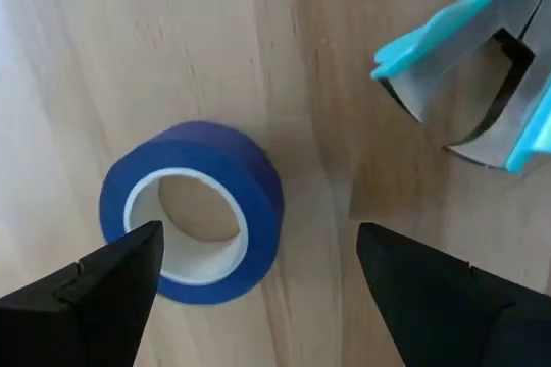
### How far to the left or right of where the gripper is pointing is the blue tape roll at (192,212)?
Left by 27 mm

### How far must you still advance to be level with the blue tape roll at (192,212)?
28 mm

